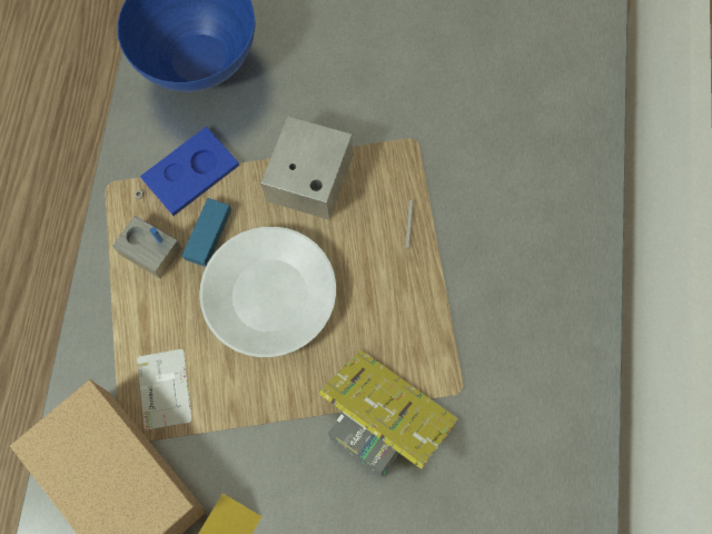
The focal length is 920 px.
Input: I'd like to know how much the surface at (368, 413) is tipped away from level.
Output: Around 36°
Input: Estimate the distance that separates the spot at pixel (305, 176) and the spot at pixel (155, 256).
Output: Around 19.8 centimeters
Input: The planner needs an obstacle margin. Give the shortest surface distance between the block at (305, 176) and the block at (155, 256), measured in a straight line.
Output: Around 11.6 centimeters
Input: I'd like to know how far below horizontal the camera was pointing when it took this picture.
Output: Around 71°
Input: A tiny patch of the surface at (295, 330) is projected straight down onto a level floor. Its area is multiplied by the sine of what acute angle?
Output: Around 60°
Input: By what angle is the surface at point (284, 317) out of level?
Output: Around 0°
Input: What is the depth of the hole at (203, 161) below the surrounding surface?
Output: Around 0.8 centimeters
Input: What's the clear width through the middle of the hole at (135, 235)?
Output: Around 2.3 centimeters
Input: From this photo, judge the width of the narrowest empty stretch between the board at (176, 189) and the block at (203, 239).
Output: Around 1.6 centimeters
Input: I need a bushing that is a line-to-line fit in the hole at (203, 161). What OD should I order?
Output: Around 3.3 centimeters
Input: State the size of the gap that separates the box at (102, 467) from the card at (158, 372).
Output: Around 0.5 centimeters
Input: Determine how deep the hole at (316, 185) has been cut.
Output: Around 2.6 centimeters
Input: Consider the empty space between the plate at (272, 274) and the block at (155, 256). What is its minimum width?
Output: Around 4.5 centimeters
